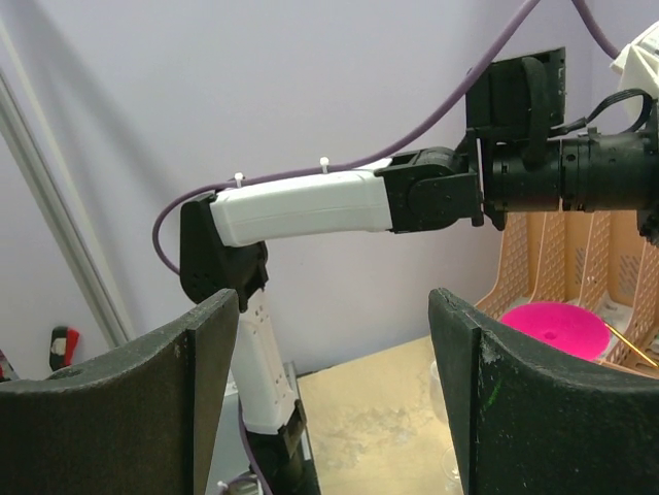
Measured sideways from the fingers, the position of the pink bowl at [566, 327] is seventeen centimetres to the right.
